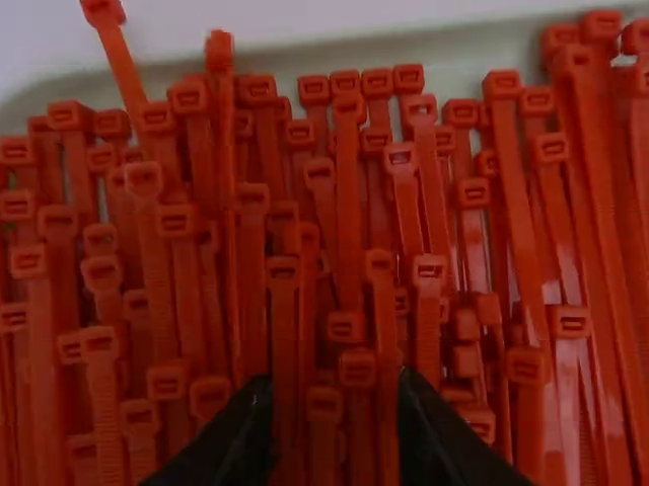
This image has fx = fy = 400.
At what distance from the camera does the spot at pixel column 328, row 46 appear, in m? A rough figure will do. Its depth is about 0.11 m.
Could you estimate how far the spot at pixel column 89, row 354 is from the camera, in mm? Approximately 94 mm.
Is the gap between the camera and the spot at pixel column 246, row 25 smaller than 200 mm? yes
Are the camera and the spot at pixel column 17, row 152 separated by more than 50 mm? yes
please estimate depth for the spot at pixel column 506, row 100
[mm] About 111 mm from the camera.
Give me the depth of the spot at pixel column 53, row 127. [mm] 110 mm or so.
